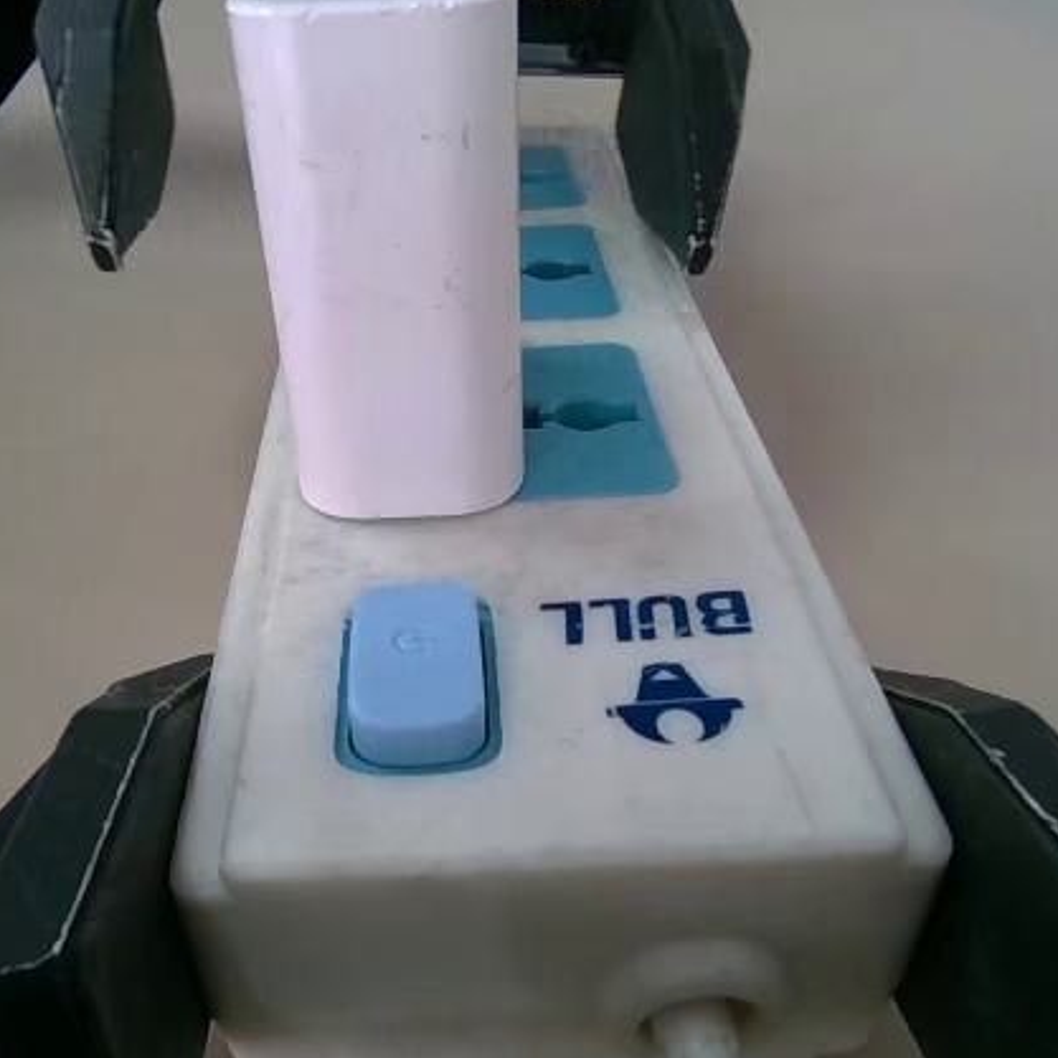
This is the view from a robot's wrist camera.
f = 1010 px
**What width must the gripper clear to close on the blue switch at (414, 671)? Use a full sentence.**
The width across the blue switch at (414, 671) works out to 1.0cm.

